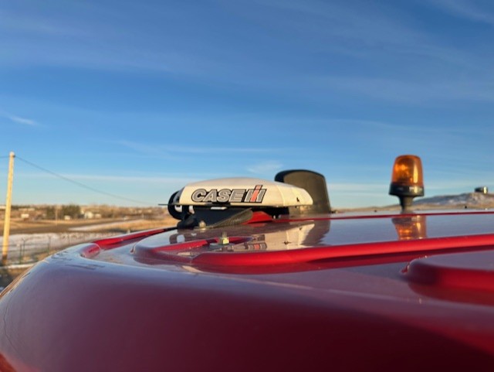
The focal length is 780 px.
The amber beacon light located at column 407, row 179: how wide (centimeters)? 11.4 centimeters
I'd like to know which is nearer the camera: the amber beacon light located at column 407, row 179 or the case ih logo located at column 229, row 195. the case ih logo
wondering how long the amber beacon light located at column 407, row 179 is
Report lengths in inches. 7.8 inches
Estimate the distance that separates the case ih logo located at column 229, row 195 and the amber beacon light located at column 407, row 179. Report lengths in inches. 38.8 inches
